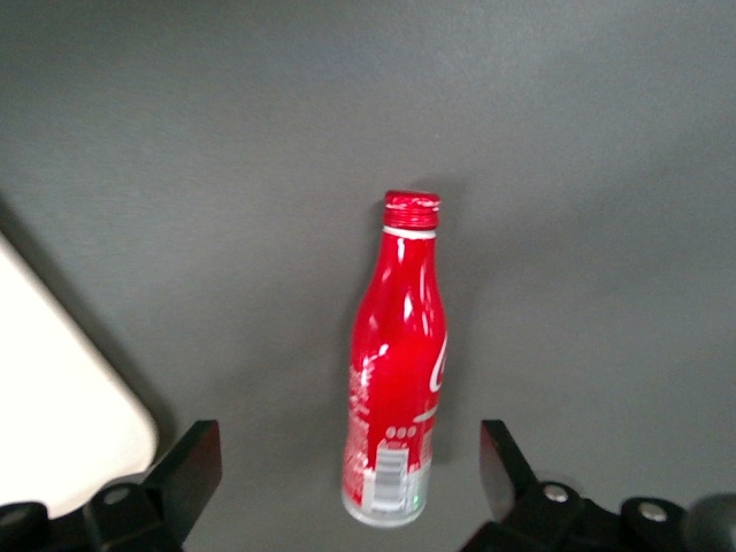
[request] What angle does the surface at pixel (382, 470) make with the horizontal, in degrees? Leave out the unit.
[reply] 7
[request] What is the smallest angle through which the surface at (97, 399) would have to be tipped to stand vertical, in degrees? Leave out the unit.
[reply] 88
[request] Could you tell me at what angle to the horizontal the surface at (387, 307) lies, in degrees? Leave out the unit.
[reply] 29
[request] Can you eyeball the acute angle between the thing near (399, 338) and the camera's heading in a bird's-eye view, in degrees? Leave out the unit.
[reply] 7
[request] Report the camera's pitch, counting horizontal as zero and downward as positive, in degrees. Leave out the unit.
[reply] 75
